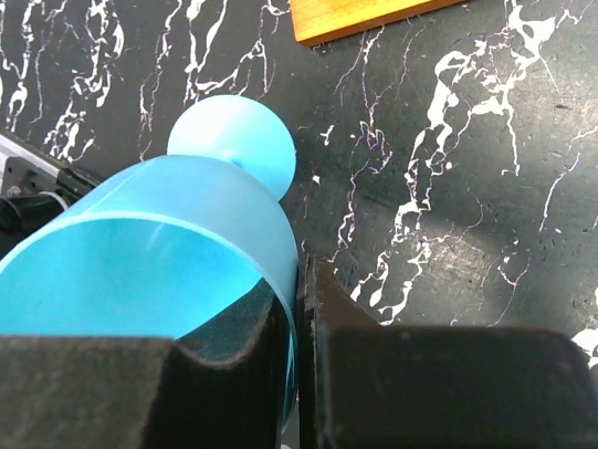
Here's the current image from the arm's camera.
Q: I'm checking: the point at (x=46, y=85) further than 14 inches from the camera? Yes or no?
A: yes
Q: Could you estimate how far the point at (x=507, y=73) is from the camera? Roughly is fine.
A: 0.26 meters
